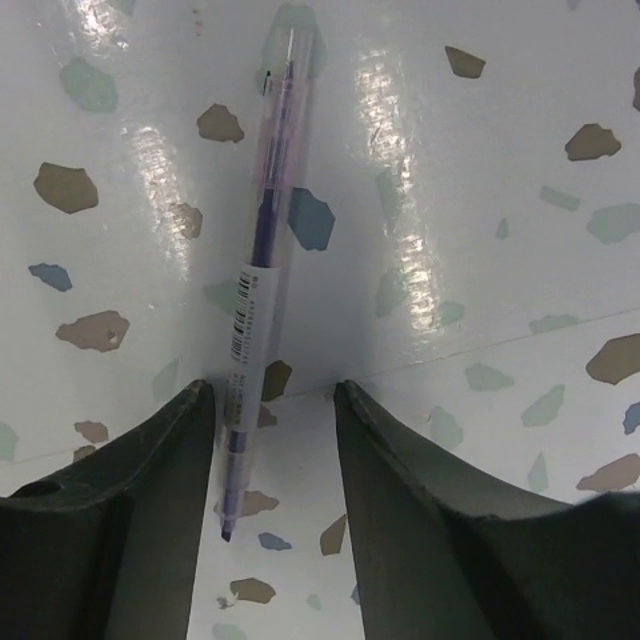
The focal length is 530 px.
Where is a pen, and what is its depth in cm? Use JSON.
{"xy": [286, 90], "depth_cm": 12.1}
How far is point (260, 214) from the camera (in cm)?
13.2
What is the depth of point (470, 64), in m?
0.118
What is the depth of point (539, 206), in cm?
13.0
